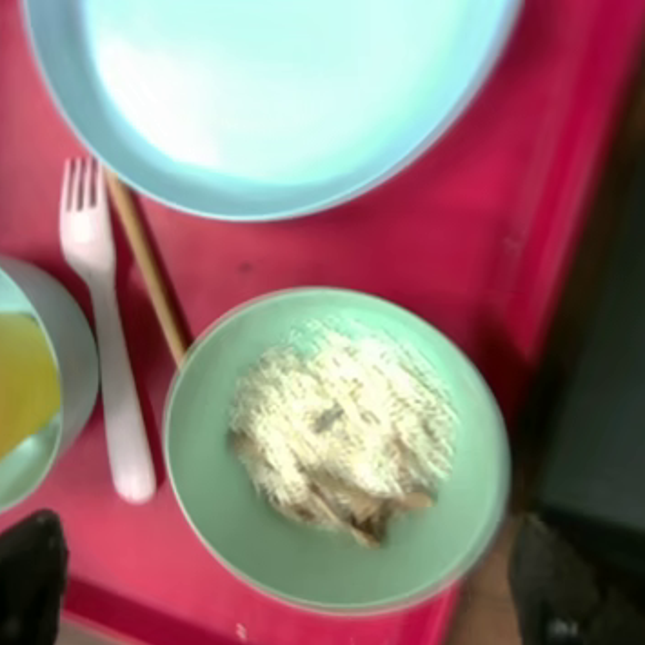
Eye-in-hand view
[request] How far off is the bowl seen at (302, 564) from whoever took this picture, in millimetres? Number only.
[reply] 228
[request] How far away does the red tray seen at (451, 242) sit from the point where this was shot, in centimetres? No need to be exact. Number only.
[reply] 22
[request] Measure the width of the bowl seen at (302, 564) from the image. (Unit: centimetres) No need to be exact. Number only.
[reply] 12
